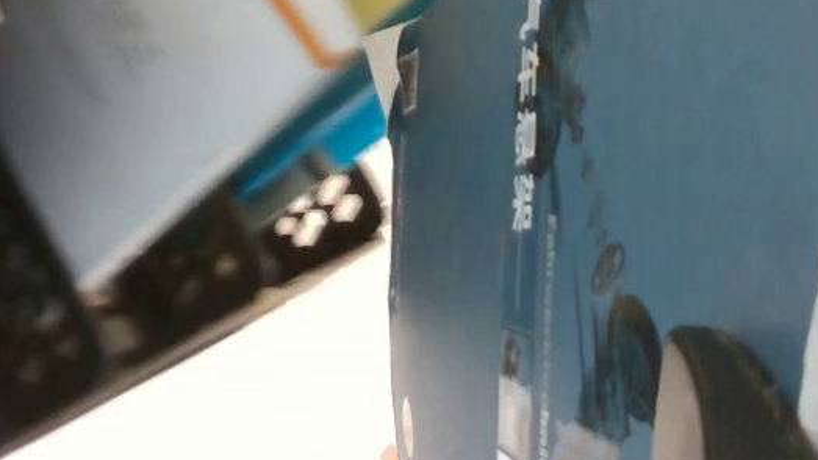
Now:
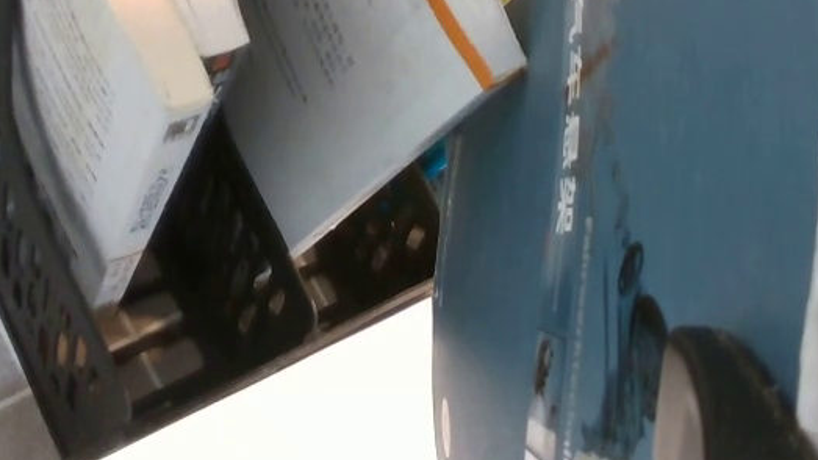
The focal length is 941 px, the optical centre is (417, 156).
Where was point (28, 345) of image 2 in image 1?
out of view
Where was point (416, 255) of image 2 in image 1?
[230, 286]
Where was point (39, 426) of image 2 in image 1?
out of view
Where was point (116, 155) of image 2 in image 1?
out of view
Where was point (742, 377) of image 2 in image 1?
on the gripper
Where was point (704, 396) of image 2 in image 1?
on the gripper
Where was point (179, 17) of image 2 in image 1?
out of view
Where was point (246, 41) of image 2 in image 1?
out of view
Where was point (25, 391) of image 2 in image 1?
out of view
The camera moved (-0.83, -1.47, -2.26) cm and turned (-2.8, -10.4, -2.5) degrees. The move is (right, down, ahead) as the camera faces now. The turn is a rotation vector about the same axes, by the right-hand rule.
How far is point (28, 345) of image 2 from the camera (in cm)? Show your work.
Same point in image 1: out of view, so can't triangulate
Depth ≈ 40.5 cm
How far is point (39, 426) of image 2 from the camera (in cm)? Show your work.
Same point in image 1: out of view, so can't triangulate
Depth ≈ 41.5 cm
